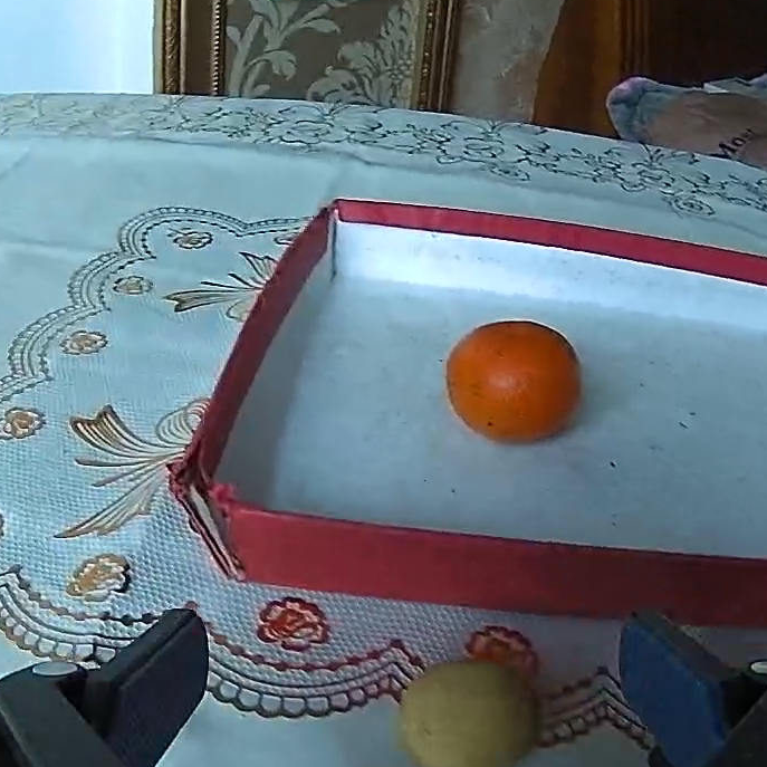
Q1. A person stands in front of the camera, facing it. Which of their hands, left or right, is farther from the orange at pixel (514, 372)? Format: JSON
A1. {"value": "right"}

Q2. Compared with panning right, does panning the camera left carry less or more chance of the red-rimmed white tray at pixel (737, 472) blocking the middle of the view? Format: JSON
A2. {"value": "less"}

